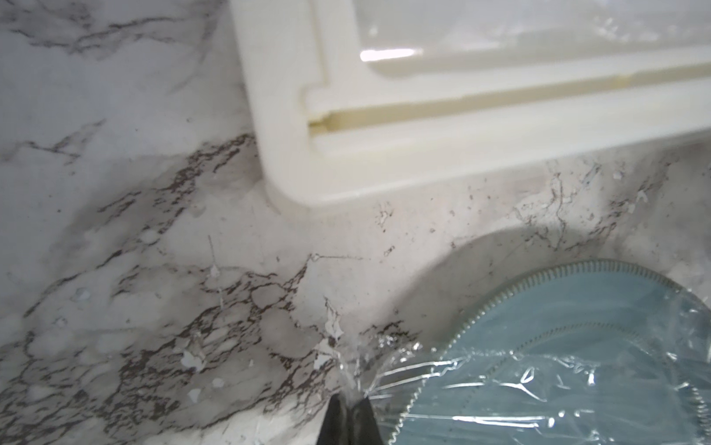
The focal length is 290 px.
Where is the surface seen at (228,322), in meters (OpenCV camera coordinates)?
(-0.050, 0.037, 0.113)

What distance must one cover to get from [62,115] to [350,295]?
0.125m

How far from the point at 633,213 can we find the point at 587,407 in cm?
10.3

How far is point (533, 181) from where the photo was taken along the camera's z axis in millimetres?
154

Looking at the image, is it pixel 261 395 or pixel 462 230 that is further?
pixel 462 230

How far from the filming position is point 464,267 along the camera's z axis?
0.141 meters

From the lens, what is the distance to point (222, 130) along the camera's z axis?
0.118 meters

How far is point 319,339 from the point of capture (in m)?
0.121

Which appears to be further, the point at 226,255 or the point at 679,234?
the point at 679,234

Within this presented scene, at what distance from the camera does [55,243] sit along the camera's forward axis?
0.328ft

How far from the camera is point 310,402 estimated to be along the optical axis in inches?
4.64

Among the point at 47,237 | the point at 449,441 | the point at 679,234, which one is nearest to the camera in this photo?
the point at 47,237

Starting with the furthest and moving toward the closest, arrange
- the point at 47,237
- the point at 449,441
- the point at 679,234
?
the point at 679,234, the point at 449,441, the point at 47,237

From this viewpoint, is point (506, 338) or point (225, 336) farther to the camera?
point (506, 338)

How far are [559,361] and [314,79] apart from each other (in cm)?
15.6

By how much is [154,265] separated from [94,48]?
80mm

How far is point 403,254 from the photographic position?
13.4 centimetres

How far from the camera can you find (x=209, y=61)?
0.390ft

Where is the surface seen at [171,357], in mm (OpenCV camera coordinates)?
(-70, 48, 106)

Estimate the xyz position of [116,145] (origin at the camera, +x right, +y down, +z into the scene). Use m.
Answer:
(-0.090, -0.027, 0.108)

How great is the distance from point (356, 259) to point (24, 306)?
0.120m

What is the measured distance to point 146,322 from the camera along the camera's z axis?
10.5 cm

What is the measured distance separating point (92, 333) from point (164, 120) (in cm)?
7.8
